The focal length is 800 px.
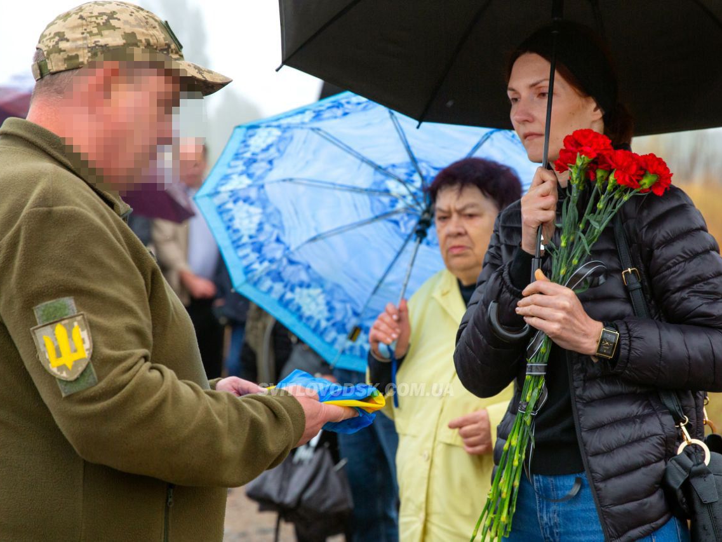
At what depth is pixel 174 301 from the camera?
5.74ft

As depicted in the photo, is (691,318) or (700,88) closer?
(691,318)

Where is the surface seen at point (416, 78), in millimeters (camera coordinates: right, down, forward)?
(187, -651, 2716)

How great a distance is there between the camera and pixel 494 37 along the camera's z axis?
2.57 meters

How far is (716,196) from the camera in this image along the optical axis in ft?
15.2

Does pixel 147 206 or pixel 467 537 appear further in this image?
pixel 147 206

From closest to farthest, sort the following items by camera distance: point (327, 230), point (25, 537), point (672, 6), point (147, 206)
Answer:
point (25, 537), point (672, 6), point (327, 230), point (147, 206)

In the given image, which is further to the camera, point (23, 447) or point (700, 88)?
point (700, 88)

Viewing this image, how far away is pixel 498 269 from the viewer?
2.22 m

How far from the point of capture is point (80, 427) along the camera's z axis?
4.64 feet

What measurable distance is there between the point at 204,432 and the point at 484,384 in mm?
978

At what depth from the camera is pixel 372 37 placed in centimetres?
259

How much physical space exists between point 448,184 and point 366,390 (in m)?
1.53

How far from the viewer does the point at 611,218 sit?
6.67 feet

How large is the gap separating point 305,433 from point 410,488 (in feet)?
4.51

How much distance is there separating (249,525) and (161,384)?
4888 mm

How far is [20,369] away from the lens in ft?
4.93

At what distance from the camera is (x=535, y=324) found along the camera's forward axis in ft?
6.42

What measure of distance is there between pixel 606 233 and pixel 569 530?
2.54 ft

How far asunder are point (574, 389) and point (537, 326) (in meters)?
0.21

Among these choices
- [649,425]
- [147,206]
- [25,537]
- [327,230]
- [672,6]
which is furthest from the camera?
[147,206]

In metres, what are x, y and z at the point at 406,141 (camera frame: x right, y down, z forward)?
(0.20, -0.56, 3.48)

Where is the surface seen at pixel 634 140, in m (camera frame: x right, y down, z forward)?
(1.77, -0.84, 5.18)
